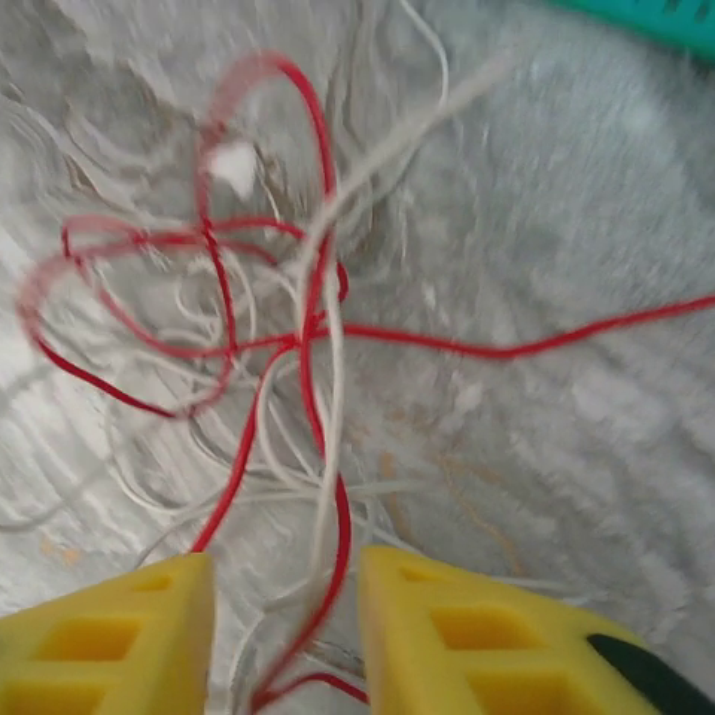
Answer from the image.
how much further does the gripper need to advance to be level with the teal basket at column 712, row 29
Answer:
approximately 122 millimeters
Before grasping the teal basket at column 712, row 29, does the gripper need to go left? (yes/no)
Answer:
no
